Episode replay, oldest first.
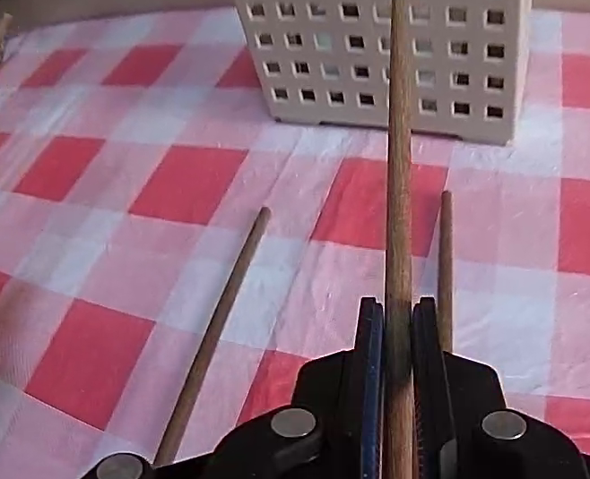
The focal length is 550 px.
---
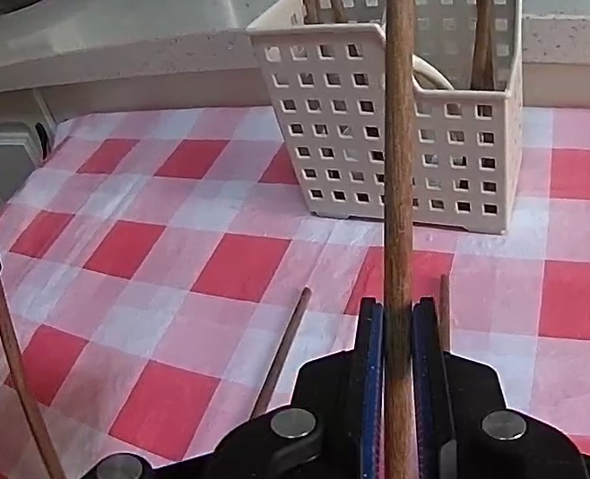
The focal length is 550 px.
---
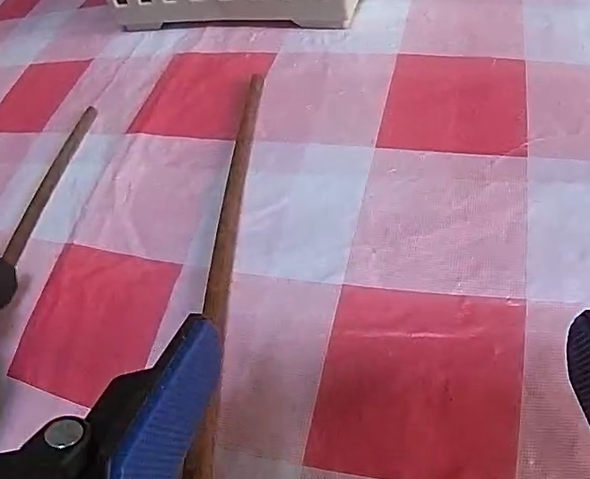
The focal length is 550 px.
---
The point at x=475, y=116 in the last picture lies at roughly 200 mm from the camera.
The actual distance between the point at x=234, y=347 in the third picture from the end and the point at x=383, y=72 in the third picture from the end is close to 150 mm.
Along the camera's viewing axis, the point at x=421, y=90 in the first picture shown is 262 mm out.
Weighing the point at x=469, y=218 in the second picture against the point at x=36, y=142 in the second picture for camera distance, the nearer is the point at x=469, y=218 in the second picture.
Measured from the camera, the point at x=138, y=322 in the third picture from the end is 255 mm away.
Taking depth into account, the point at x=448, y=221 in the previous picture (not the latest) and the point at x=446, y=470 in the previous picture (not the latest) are 286 mm apart.
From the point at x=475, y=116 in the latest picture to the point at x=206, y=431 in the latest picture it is 148 mm.
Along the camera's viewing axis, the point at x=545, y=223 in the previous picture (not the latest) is 333 mm out.
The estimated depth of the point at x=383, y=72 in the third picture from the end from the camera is 264 mm.
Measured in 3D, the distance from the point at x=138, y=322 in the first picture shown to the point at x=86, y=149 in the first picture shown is 158 mm.
